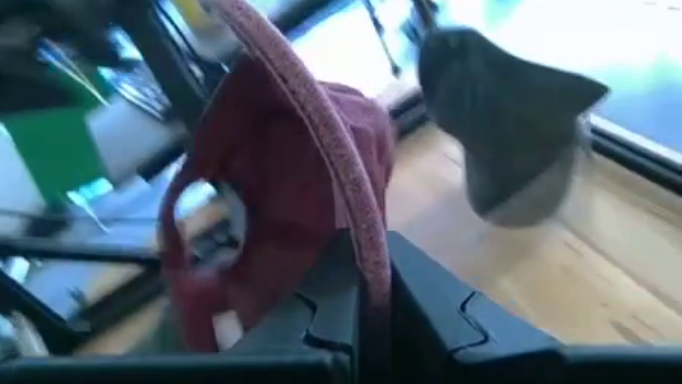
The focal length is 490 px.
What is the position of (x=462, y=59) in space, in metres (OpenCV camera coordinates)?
(0.109, -0.120, 0.444)

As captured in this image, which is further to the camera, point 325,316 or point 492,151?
point 492,151

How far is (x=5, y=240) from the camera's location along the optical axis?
0.63m

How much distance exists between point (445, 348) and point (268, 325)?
23 mm

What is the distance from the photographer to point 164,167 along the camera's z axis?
1.06 metres

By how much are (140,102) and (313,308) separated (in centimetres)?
134.5

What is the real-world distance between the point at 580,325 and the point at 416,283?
416mm

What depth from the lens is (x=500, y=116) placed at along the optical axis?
17.25 inches

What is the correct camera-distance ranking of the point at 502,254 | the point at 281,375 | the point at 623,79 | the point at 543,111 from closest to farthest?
1. the point at 281,375
2. the point at 543,111
3. the point at 502,254
4. the point at 623,79

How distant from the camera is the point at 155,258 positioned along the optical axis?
27.74 inches

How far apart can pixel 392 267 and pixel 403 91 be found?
2.619 feet

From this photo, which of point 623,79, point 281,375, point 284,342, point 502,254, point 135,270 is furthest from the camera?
point 623,79

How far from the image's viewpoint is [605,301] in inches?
17.33

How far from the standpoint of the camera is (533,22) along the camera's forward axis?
2634 millimetres

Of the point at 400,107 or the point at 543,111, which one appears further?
the point at 400,107

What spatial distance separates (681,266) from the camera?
1.418ft

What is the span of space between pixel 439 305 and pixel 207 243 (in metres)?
0.72

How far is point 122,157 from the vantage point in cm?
109.1

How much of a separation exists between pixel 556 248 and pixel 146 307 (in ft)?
1.86

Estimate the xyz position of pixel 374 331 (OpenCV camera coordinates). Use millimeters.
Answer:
(5, 23, 84)

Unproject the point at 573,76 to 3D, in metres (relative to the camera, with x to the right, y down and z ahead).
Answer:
(0.192, -0.096, 0.409)

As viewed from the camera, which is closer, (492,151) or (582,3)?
(492,151)

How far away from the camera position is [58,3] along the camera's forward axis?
306 millimetres
